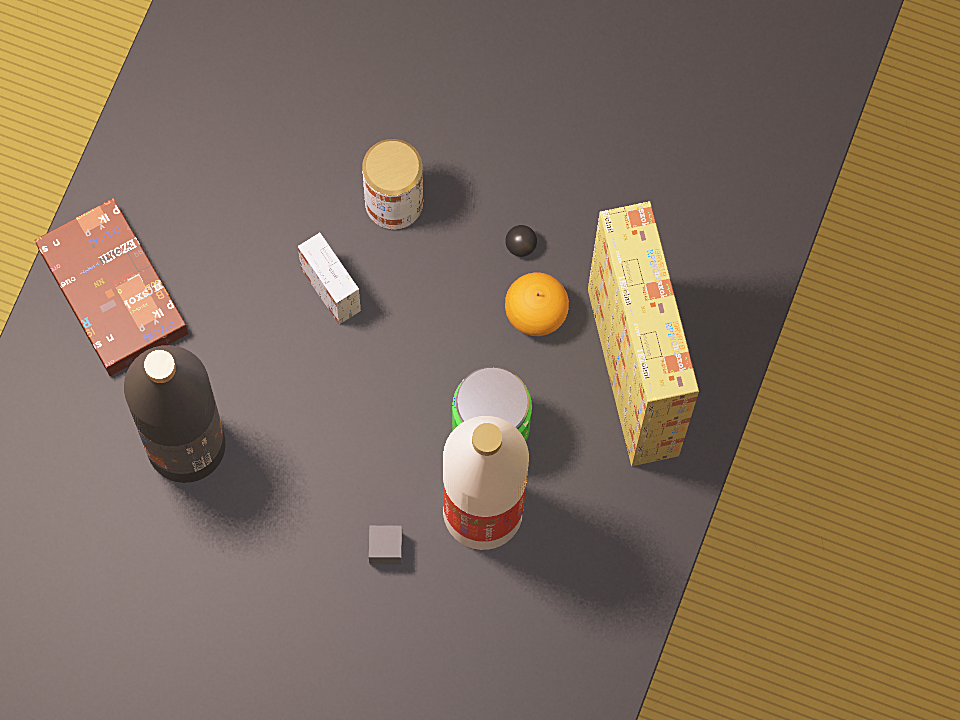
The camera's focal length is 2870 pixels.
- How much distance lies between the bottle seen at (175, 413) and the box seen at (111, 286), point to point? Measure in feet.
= 1
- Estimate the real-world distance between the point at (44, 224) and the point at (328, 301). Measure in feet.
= 4
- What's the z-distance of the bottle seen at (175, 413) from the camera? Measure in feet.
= 10
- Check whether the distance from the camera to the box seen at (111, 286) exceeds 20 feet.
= No.
